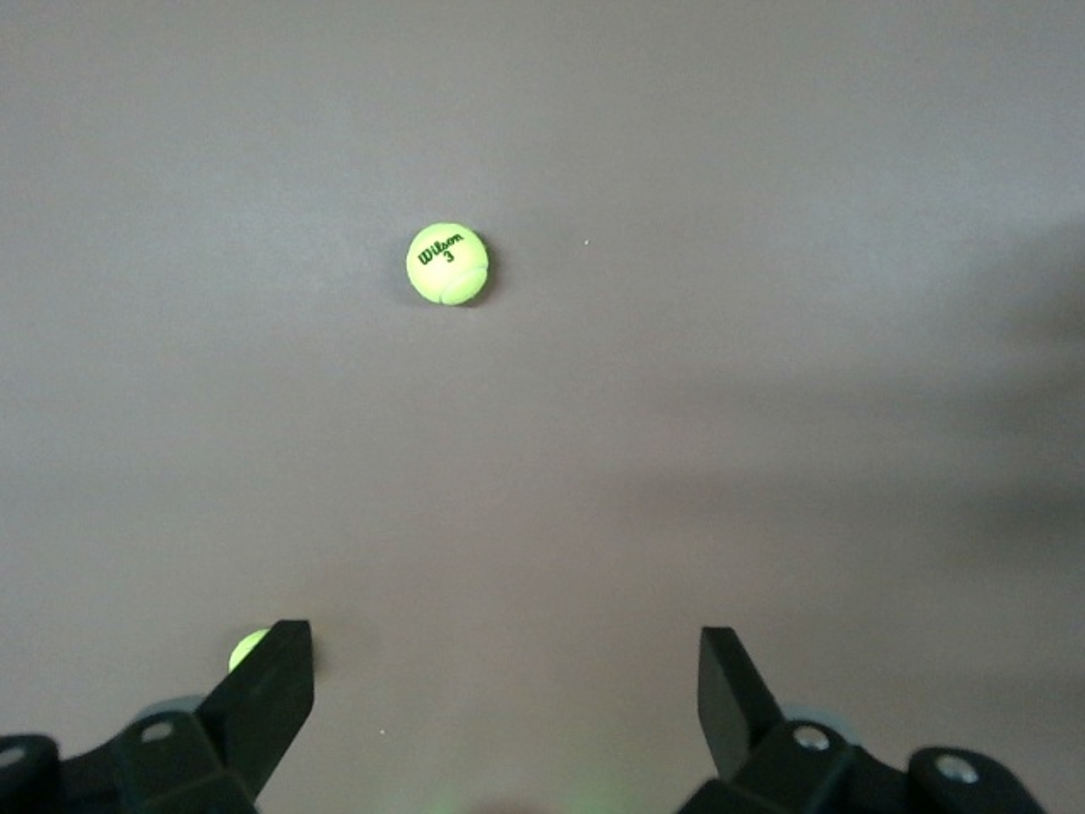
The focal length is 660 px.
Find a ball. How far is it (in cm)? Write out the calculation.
Location: (446, 255)
Edges: (447, 223), (447, 304)
Size in pixels = 304 − 223 = 81 px
Actual size ≈ 6.7 cm
Distance from the camera = focal length × actual size / size in pixels = 660 × 6.7 / 81 = 54.6 cm
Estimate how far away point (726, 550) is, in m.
0.633
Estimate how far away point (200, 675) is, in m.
0.661
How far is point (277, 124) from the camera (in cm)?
57.7
